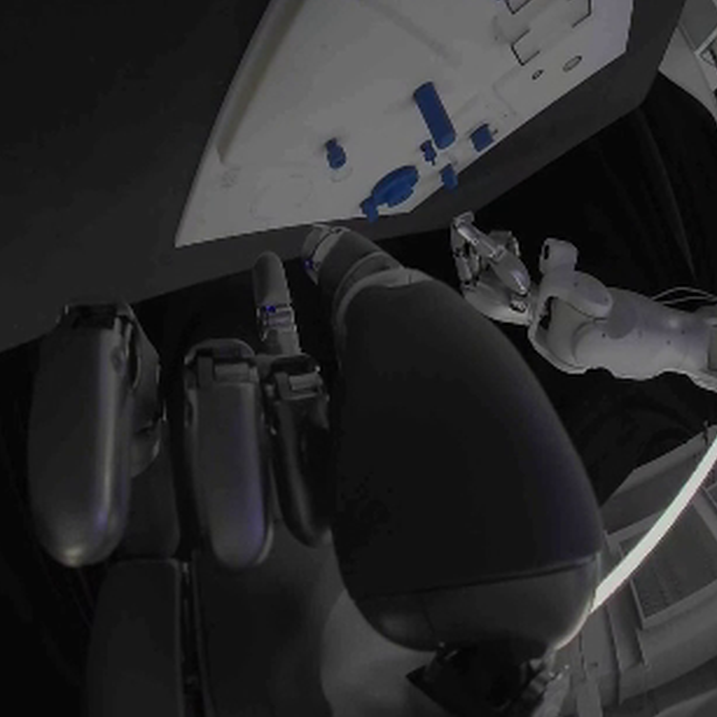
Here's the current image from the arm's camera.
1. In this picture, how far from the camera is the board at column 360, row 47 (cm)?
12.7 centimetres.
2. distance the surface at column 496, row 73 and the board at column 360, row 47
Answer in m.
0.163 metres.
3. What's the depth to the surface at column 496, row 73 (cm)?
21.1 centimetres.
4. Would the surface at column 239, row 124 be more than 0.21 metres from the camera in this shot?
No.
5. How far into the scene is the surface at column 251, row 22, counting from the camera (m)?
0.105 metres.
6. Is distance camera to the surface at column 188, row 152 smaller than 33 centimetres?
Yes.
